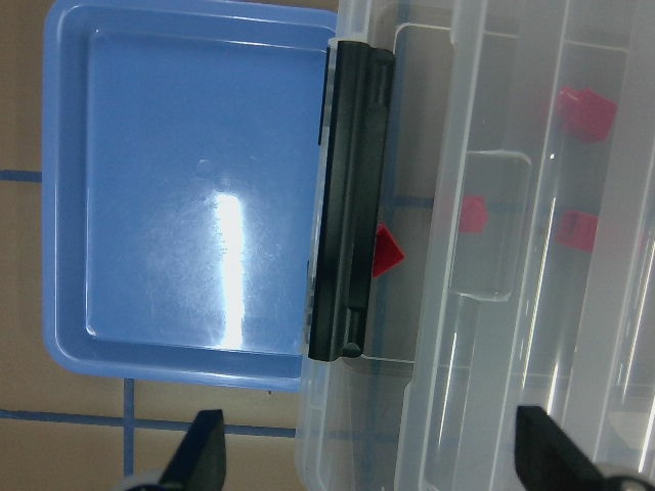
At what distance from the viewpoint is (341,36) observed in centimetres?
25.5

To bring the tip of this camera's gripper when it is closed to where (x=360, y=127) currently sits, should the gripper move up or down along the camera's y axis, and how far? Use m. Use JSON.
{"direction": "up", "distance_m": 0.122}

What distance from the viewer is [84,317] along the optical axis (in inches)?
17.76

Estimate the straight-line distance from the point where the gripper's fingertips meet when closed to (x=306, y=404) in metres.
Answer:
0.13

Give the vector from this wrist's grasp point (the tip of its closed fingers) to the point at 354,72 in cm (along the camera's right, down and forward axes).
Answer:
(0.0, -15.0, 8.9)

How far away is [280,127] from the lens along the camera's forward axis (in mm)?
427

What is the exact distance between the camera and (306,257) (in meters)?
0.45

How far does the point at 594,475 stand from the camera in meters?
0.11

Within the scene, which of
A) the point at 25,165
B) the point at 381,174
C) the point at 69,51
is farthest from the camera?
the point at 25,165

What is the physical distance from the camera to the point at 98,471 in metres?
0.48

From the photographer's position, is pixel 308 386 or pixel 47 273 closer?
pixel 308 386

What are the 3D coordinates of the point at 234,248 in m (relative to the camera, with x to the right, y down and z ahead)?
(-0.089, 0.001, 0.443)

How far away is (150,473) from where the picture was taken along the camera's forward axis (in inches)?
18.71

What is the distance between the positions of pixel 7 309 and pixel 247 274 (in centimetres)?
23.3

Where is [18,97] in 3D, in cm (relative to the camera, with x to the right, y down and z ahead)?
(-27.9, -13.5, 42.4)

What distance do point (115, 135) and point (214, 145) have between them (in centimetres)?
9.0

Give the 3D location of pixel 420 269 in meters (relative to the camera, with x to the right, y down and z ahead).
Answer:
(0.084, 0.021, 0.444)

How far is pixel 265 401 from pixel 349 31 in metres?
0.35

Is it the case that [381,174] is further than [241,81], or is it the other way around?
[241,81]

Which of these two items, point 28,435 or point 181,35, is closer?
point 181,35

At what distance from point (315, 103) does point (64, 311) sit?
0.30 m

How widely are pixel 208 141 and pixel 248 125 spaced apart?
3.9 cm

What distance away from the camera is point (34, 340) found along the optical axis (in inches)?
18.02

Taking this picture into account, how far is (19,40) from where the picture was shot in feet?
1.37

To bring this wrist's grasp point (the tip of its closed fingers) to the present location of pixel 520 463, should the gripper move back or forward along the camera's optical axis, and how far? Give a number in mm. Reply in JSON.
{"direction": "back", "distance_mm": 19}

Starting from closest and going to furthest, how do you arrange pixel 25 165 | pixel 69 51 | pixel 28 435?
pixel 69 51 → pixel 25 165 → pixel 28 435

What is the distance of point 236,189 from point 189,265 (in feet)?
0.28
